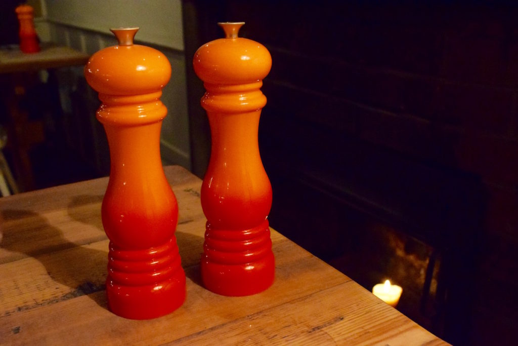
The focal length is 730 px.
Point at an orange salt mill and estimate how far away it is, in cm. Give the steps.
Location: (136, 181)
Opposite edges: (124, 28), (148, 316)
Size in pixels = sqrt((148 - 124)^2 + (316 - 28)^2) = 289 px
Physical size: about 20.5 cm
Depth = focal length * physical size / size in pixels = 730 * 20.5 / 289 = 51.8 cm
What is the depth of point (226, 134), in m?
0.536
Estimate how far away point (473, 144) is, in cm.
73.9
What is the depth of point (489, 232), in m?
0.747
